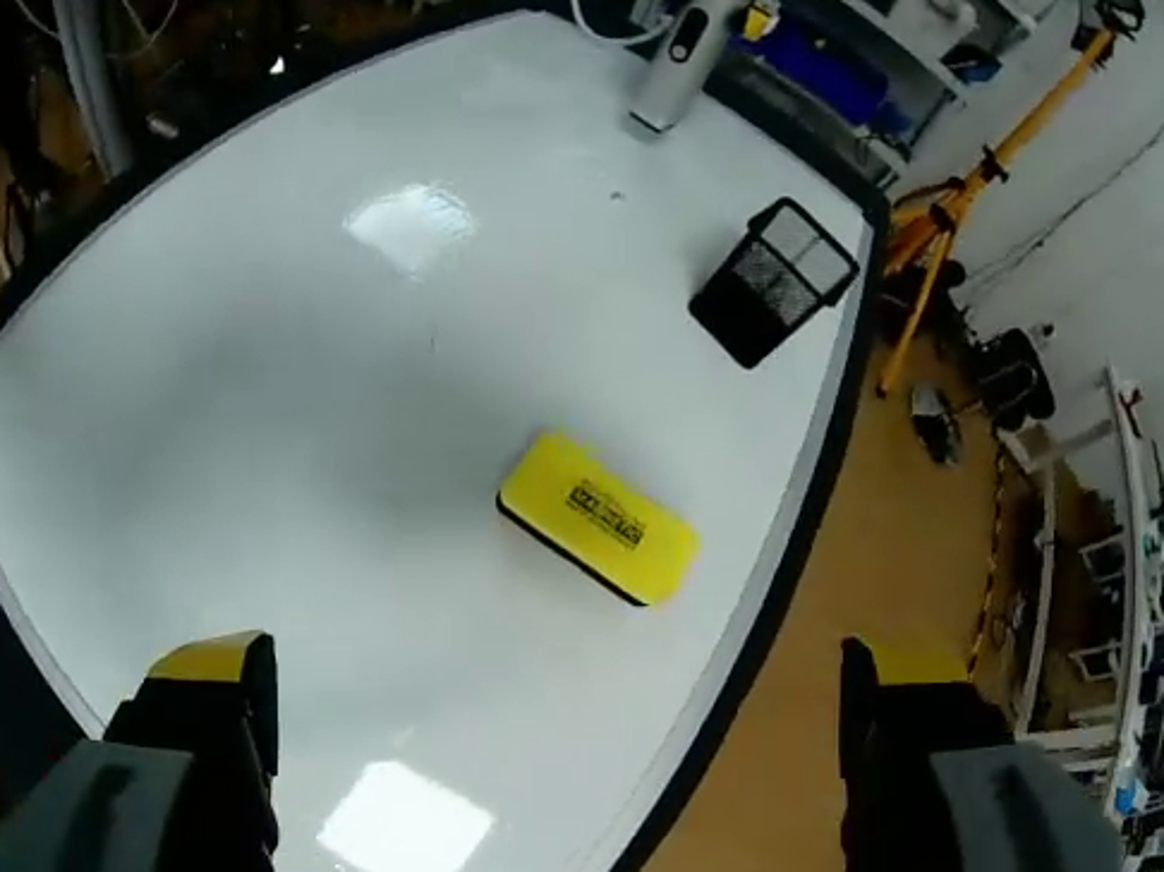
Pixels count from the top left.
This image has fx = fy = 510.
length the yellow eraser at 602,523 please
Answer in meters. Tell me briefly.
The object referred to as the yellow eraser at 602,523 is roughly 0.109 m long.

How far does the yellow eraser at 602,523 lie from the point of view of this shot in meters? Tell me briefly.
The camera sees the yellow eraser at 602,523 at a depth of 0.265 m.

